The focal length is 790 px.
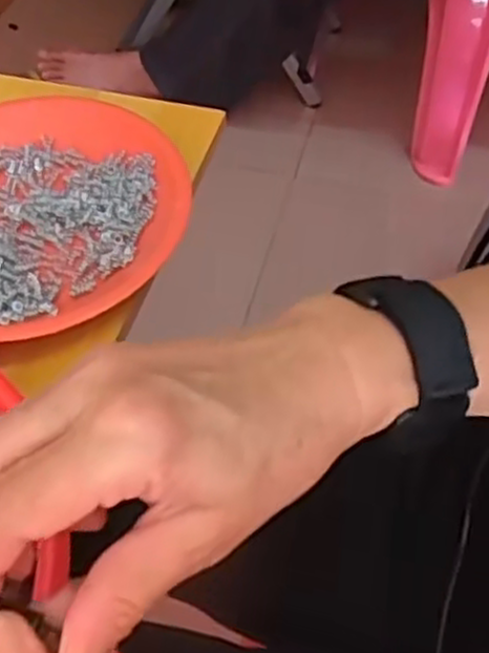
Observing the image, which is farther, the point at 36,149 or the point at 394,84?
the point at 394,84

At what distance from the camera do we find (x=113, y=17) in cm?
191.0

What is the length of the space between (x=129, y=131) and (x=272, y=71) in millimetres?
804

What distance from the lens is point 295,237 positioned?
3.758 ft

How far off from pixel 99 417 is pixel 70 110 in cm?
33.2

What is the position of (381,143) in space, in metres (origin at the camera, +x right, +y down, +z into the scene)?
(0.216, -0.291, 1.258)

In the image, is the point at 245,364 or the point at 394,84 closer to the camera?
the point at 245,364

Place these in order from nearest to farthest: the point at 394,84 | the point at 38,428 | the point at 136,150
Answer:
the point at 38,428 < the point at 136,150 < the point at 394,84

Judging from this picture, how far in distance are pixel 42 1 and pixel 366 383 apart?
175.5 cm

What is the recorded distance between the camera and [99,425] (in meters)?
0.228

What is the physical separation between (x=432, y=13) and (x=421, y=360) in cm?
97.7

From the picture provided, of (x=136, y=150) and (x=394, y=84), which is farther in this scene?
(x=394, y=84)

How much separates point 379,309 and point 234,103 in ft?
3.487

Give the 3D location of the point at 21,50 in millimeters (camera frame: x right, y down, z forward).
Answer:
(-446, -551, 1480)

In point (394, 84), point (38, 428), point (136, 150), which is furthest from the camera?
point (394, 84)

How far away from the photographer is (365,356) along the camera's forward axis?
0.276m

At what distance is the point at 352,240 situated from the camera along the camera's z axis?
1165 mm

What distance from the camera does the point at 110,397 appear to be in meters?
0.232

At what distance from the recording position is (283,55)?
3.926 ft

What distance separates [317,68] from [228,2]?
0.299m

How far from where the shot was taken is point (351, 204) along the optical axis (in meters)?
1.193

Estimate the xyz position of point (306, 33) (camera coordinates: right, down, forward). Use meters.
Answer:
(0.097, -0.440, 1.154)

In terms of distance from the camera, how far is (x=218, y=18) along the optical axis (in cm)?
111.2
